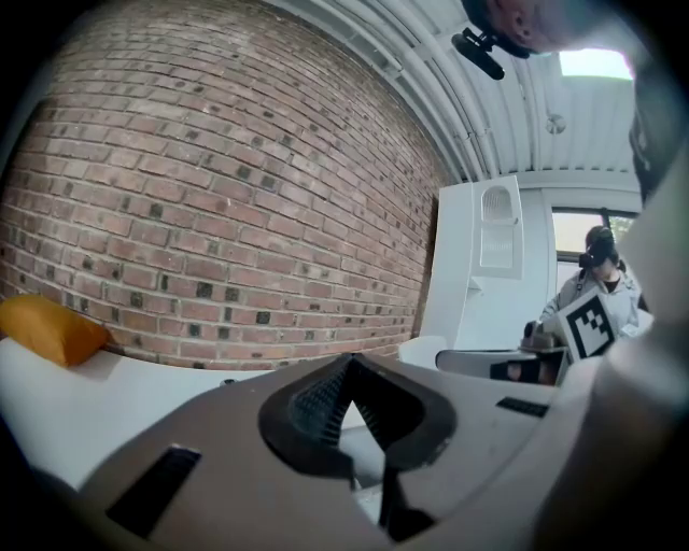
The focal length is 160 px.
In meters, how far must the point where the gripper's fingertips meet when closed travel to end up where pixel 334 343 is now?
0.584

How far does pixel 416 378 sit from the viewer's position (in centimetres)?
7.0

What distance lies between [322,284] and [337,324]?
18.4 centimetres

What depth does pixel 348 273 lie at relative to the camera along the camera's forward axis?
65.4 cm

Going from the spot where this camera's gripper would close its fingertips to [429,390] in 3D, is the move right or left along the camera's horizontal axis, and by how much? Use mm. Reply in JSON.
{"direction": "right", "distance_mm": 28}

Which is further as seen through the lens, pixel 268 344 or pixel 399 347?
pixel 399 347

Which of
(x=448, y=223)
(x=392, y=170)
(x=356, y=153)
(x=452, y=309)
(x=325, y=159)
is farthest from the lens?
(x=448, y=223)

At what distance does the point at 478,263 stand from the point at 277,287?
3.429 ft

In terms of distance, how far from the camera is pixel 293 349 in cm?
52.9

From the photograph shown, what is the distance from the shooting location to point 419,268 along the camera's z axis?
102.2cm

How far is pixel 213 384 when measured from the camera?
0.299 m

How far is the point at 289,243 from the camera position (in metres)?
0.495

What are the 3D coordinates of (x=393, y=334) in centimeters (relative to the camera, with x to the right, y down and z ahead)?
(27.6, 35.3, 90.3)

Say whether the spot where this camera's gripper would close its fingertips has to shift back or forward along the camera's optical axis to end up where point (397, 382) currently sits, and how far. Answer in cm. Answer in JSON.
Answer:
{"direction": "back", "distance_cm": 4.2}

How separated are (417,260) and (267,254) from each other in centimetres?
88.1

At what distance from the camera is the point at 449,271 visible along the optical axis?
0.916 m

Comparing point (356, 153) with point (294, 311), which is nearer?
point (294, 311)

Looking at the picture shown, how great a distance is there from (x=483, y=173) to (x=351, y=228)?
6.162 feet

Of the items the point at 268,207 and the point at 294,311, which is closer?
the point at 268,207

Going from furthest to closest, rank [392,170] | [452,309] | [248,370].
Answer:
[452,309]
[392,170]
[248,370]

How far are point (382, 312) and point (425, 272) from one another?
1.676 ft

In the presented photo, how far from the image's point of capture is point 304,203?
1.674 feet

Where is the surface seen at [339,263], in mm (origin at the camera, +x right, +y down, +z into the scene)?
(-27, -44, 622)

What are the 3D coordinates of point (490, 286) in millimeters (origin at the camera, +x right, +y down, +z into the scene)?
(1335, 116, 1215)

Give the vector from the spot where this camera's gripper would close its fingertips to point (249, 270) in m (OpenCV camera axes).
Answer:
(-0.289, -0.064, 0.317)

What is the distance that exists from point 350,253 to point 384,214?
29.7cm

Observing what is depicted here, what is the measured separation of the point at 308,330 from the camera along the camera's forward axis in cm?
56.3
